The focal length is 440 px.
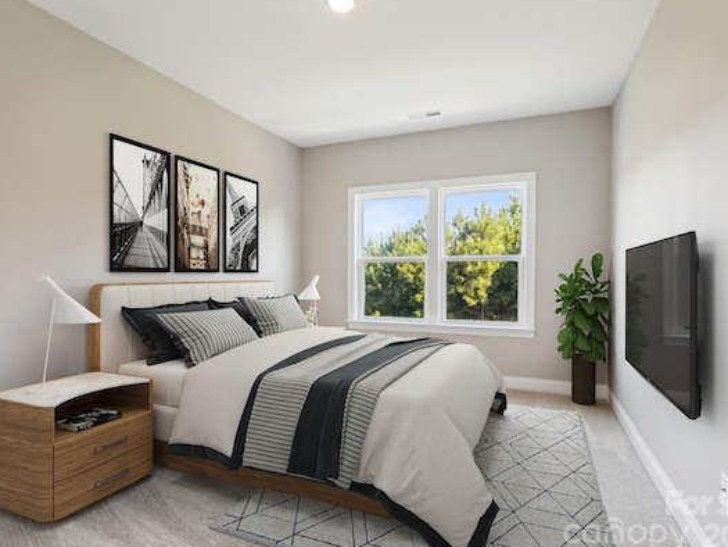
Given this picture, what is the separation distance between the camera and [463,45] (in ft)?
9.84

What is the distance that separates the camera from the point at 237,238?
4.32 m

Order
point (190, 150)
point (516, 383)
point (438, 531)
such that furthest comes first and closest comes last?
point (516, 383)
point (190, 150)
point (438, 531)

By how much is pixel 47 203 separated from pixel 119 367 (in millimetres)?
1102

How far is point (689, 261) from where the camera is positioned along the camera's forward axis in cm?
179

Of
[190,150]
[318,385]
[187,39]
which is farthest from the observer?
[190,150]

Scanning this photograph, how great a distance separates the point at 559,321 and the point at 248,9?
3.74 m

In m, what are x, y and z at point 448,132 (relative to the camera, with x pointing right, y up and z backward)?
(0.91, 1.51, -4.76)

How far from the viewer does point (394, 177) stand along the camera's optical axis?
5009 mm

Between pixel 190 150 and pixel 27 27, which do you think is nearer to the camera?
pixel 27 27

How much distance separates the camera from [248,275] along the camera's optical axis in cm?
449

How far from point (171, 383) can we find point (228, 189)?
2104 millimetres

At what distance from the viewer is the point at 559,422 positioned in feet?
11.3

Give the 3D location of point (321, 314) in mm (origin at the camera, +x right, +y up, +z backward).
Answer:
(-524, -499, -5381)

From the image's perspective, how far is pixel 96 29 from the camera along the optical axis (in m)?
2.83

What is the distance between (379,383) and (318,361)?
563mm

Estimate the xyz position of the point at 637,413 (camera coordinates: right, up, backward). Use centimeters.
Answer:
(184, -94, -298)

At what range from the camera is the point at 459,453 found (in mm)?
1947

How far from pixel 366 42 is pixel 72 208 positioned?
2.19 metres

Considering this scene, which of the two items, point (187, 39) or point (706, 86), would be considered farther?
point (187, 39)

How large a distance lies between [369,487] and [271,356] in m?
1.03

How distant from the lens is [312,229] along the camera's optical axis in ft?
17.8

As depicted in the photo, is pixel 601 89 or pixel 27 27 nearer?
pixel 27 27
